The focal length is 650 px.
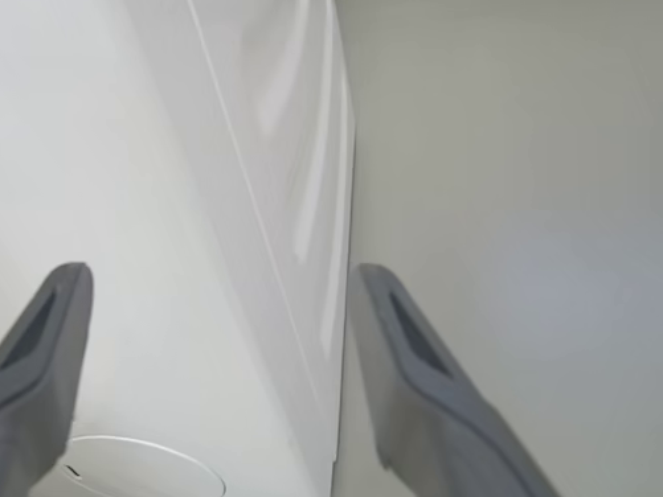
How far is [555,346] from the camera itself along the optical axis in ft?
1.707

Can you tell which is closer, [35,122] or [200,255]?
[35,122]

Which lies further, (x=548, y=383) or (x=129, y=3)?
(x=548, y=383)

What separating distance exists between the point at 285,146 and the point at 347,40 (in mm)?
527

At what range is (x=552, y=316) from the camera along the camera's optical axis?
538mm

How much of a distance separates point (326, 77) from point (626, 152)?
0.294 metres

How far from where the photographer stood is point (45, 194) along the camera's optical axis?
0.711 ft

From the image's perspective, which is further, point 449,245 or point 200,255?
point 449,245

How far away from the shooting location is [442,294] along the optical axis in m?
0.568

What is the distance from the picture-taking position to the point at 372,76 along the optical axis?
30.87 inches

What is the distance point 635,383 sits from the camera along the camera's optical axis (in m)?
0.490

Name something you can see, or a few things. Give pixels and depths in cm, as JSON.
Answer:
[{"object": "round filter cap", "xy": [148, 468], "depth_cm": 39.6}, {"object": "washing machine", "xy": [94, 32], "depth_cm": 16.6}]

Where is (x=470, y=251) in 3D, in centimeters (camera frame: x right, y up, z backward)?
(11.6, -0.1, -59.4)

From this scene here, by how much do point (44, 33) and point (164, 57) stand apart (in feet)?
0.124

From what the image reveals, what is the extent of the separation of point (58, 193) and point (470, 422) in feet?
0.581

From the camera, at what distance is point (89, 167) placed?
205 mm

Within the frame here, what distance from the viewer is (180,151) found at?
0.671 feet

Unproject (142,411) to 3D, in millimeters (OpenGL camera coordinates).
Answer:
(-98, -85, -336)
